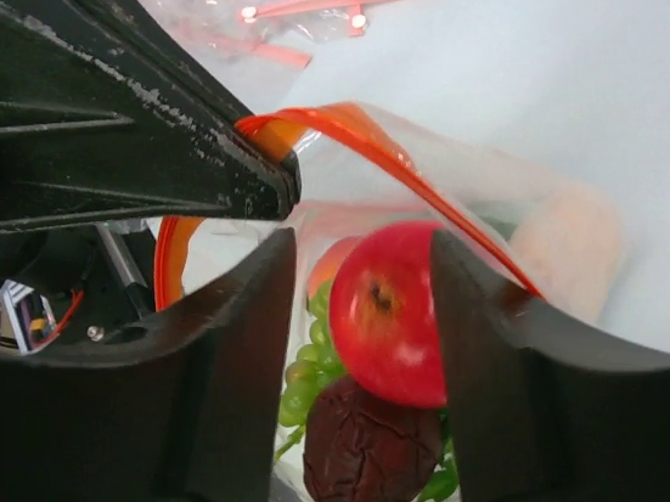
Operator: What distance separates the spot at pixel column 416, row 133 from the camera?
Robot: around 46.4 centimeters
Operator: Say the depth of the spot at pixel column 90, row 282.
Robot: around 48.6 centimeters
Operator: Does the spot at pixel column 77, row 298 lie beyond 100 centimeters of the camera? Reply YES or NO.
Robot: NO
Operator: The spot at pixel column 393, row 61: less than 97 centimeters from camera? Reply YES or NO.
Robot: YES
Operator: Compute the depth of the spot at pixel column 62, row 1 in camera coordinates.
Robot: around 10.4 centimeters
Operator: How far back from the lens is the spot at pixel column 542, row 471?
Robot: around 6.2 centimeters
